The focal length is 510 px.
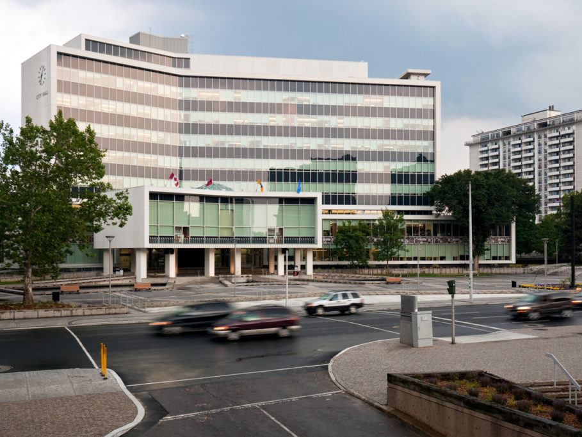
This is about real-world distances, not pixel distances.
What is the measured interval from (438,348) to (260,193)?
54.0 metres

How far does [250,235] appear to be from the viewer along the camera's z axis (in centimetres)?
7389

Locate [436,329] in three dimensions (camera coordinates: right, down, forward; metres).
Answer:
(8.08, 6.15, 28.51)

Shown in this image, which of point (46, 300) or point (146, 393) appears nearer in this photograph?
point (146, 393)

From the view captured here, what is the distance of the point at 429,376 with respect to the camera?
1441cm

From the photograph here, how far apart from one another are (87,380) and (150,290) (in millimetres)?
40269

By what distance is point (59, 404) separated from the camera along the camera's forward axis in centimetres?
1437

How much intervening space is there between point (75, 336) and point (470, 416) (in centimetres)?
2125

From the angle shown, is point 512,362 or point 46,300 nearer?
point 512,362

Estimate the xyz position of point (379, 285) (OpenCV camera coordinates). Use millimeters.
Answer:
(11028, 8297, 63590)

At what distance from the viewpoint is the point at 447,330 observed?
27790 millimetres

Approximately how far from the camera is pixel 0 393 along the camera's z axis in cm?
1541

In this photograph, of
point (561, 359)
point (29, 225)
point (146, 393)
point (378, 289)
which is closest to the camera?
point (146, 393)

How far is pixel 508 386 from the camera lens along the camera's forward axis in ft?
42.7

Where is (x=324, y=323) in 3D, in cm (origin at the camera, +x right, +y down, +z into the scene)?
(206, 638, 3110)

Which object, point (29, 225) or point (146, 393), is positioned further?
point (29, 225)

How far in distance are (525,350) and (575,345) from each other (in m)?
3.03

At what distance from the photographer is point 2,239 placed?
119 ft

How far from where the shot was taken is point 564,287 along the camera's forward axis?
5695cm

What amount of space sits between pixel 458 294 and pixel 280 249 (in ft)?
104

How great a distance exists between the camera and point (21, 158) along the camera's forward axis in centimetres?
3569

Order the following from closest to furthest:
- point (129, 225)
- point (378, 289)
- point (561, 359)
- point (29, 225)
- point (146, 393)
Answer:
point (146, 393) → point (561, 359) → point (29, 225) → point (378, 289) → point (129, 225)

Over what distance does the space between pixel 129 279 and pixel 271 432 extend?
191 ft
